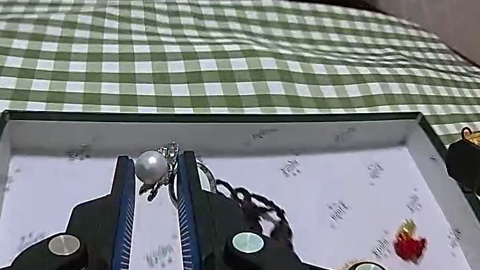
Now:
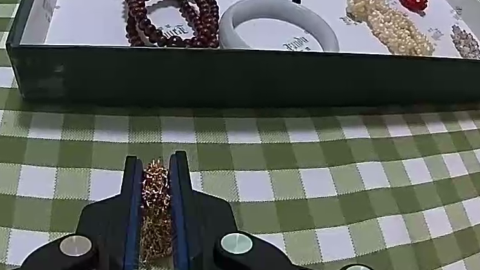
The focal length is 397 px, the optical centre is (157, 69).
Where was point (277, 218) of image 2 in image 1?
out of view
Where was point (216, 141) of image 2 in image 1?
out of view
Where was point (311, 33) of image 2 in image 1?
out of view
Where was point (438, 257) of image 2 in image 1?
out of view
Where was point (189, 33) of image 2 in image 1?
out of view
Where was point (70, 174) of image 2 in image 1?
out of view
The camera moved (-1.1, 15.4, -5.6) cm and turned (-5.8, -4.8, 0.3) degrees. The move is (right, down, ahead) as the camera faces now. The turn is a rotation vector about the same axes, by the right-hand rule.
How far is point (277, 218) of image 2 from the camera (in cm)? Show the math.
In image 1: out of view, so can't triangulate
Depth ≈ 14.1 cm
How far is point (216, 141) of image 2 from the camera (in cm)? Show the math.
In image 1: out of view, so can't triangulate
Depth ≈ 16.8 cm
